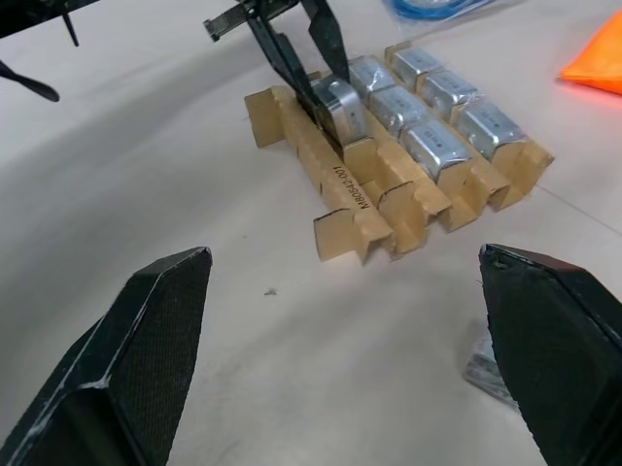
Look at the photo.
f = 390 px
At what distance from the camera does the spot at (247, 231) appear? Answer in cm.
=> 28.5 centimeters
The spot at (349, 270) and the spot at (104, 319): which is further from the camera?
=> the spot at (349, 270)
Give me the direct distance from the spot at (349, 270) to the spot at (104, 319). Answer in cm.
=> 20.5 centimeters
